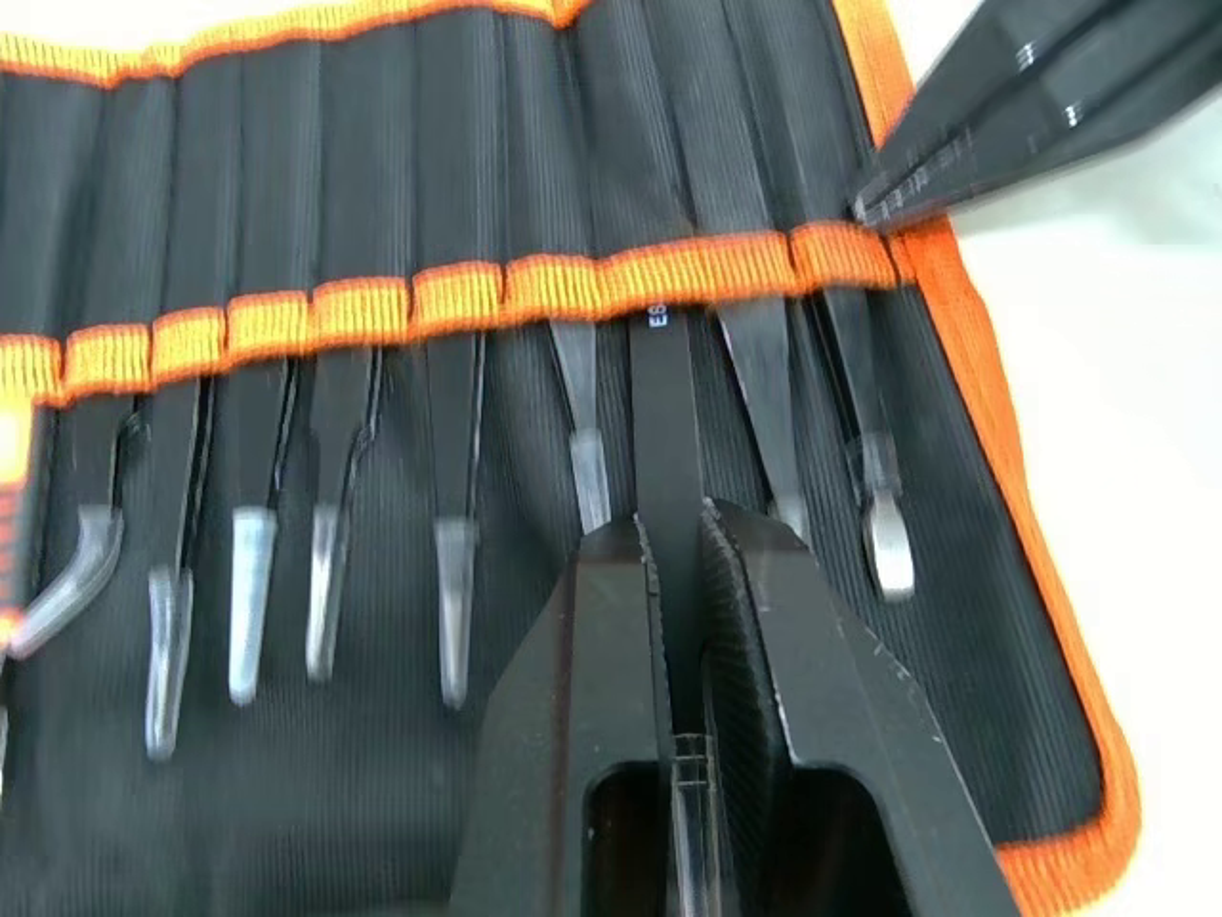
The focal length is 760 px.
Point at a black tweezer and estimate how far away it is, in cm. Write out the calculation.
Position in the image: (346, 377)
Edges: (317, 681), (350, 350)
Apparent size = √((350 − 317)² + (681 − 350)²) = 333 px
Actual size ≈ 5.4 cm
Distance from the camera = focal length × actual size / apparent size = 760 × 5.4 / 333 = 12.3 cm
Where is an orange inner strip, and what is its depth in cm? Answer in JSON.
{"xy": [1058, 874], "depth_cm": 9.8}
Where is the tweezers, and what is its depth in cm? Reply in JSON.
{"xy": [1045, 85], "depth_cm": 11.3}
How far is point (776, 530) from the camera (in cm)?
8.5
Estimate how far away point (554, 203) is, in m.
0.134
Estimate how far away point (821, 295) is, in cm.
12.5
